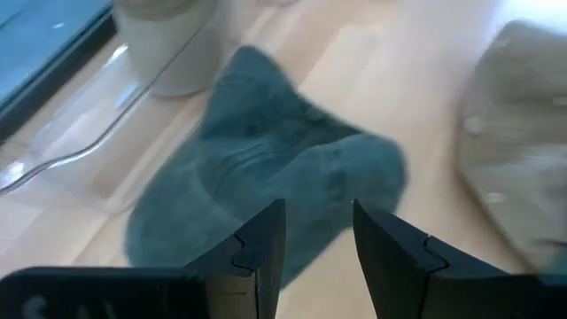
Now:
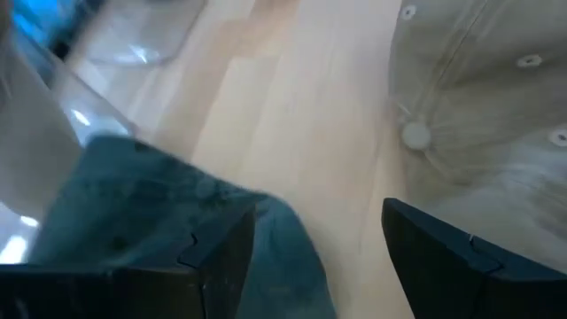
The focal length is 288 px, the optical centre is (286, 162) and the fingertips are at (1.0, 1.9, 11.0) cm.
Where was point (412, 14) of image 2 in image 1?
[503, 45]
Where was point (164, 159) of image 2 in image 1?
[288, 82]
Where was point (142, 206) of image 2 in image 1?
[267, 110]
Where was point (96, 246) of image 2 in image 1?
[239, 127]
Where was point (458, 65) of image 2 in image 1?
[518, 90]
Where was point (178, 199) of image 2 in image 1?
[287, 116]
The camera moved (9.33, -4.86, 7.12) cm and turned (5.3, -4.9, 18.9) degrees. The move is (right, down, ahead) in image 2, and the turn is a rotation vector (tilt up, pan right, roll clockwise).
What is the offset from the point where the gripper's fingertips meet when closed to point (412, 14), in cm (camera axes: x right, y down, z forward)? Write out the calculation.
Same point in image 1: (503, 45)
Lens distortion: small
With the camera's turn undone = (503, 45) rotated by (-5.3, 4.9, -18.9) degrees = (485, 0)
Parallax in x = 485 − 412 = 73 px
Pixels from centre = 485 − 286 = 199 px
Depth = (focal length × move right − pixels from centre × move ahead) ÷ parallax = (288 × 9.33 − 199 × 7.12) ÷ 73 = (2687.04 − 1416.88) ÷ 73 = 1270.16 ÷ 73 = 17.4 cm
Right of the camera ≈ 7.7 cm
Down from the camera ≈ -9.1 cm
Offset = (right, down, depth) − fingertips = (7.7, -9.1, 17.4) − (1.0, 1.9, 11.0) = (6.7, -11.0, 6.4) cm
Between the fingers? no
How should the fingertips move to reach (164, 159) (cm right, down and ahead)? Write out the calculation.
Same point in image 1: (288, 82)
Lens distortion: small
With the camera's turn undone = (288, 82) rotated by (-5.3, 4.9, -18.9) degrees = (291, 109)
Parallax in x = 291 − 164 = 127 px
Pixels from centre = 291 − 286 = 5 px
Depth = (focal length × move right − pixels from centre × move ahead) ÷ parallax = (288 × 9.33 − 5 × 7.12) ÷ 127 = (2687.04 − 35.6) ÷ 127 = 2651.44 ÷ 127 = 20.9 cm
Right of the camera = (x − centre x) × depth ÷ focal length = (164 − 286) × 20.9 ÷ 288 = -8.9 cm
Down from the camera = (y − centre y) × depth ÷ focal length = (159 − 162) × 20.9 ÷ 288 = -0.2 cm
Offset = (right, down, depth) − fingertips = (-8.9, -0.2, 20.9) − (1.0, 1.9, 11.0) = (-9.9, -2.1, 9.9) cm
Between the fingers? no
